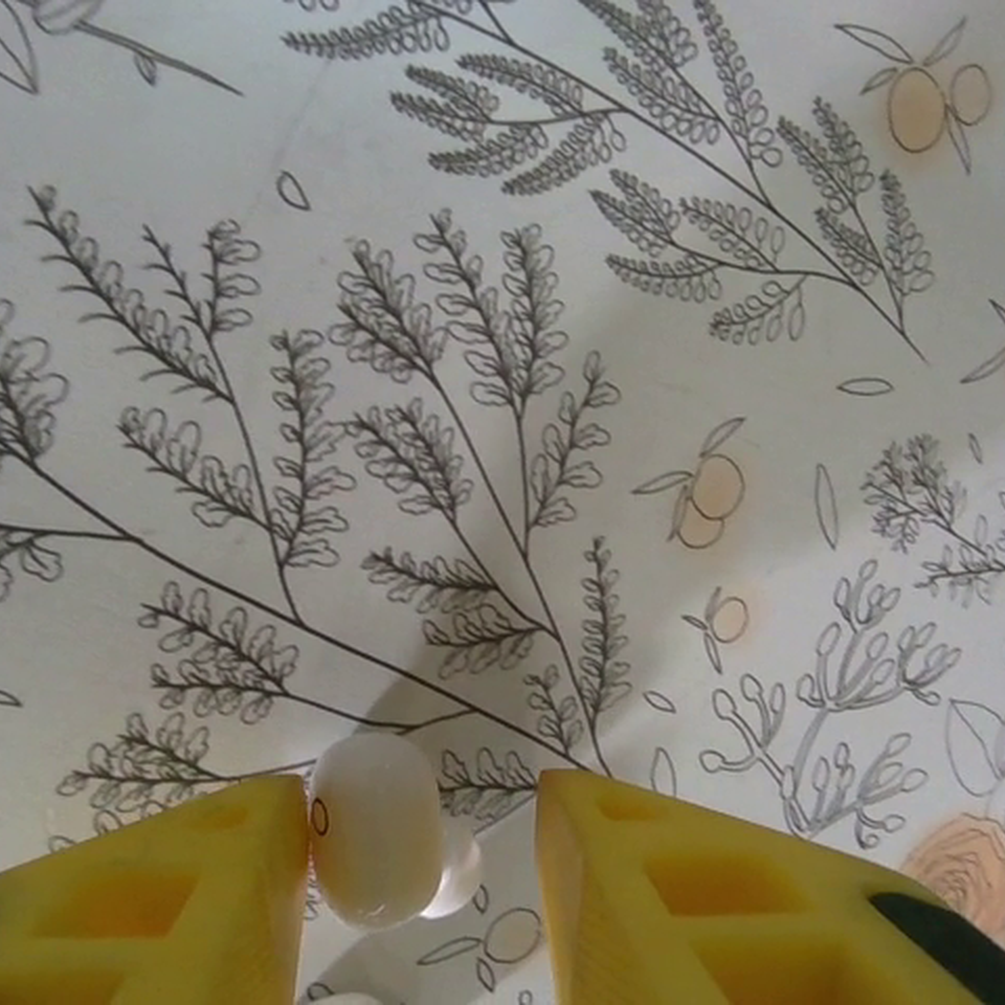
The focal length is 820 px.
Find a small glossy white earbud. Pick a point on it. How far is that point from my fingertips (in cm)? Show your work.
Where the fingertips would meet: pixel (424, 813), depth ≈ 9.3 cm
Small glossy white earbud: pixel (396, 863), depth ≈ 9.0 cm
Ahead = object depth - fingertip depth = 9.0 - 9.3 = -0.3 cm
Right of the fingertips ≈ -0.3 cm
Down from the fingertips ≈ 0.4 cm
Distance = sqrt(ahead^2 + right^2 + down^2) = sqrt((-0.3)^2 + (-0.3)^2 + 0.4^2) = 0.6 cm
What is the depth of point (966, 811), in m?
0.151
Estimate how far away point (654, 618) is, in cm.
11.4
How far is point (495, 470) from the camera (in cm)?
10.0
